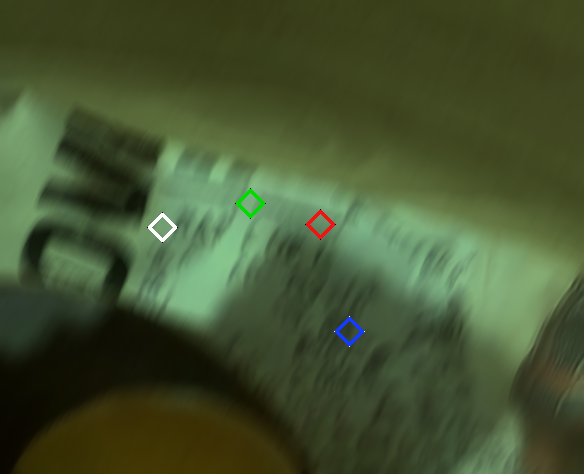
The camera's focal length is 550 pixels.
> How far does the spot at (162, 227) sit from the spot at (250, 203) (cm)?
3.5 cm
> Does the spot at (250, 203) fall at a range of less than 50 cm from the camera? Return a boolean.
true
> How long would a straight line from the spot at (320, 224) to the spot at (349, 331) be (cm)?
4.1 cm
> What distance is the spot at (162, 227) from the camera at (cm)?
20.7 cm
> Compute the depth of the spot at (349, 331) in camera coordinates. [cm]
20.6 cm
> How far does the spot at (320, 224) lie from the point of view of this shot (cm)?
21.0 cm
